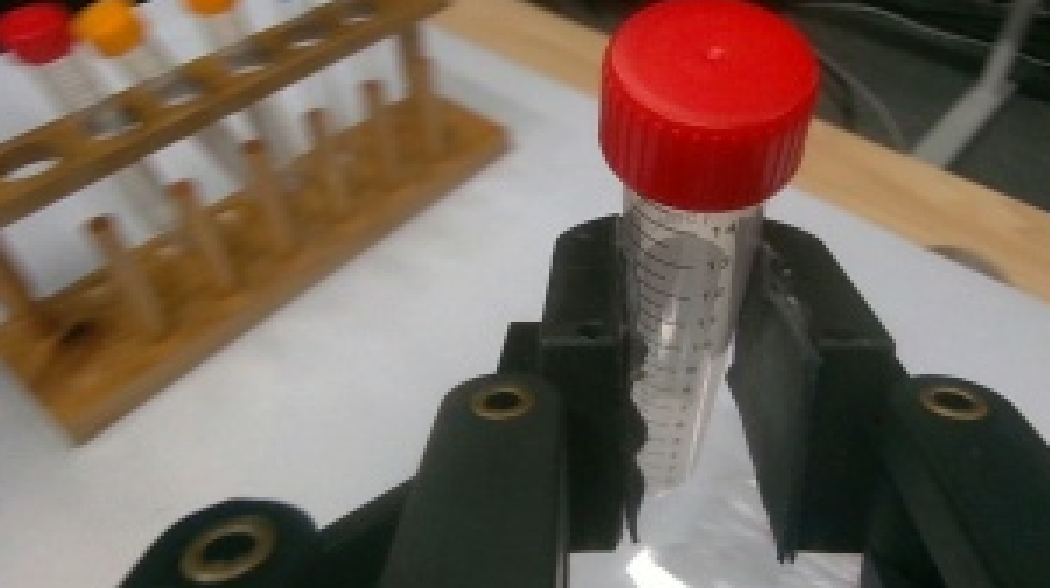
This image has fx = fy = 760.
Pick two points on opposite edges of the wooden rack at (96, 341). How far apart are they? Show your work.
Real size ≈ 22.3 cm
Edge pixels: (3, 308), (462, 109)
Size in the image = √((462 - 3)² + (308 - 109)²) = 500 px
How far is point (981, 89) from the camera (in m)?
1.576
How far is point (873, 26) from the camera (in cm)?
188.1
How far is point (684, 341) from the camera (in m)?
0.087
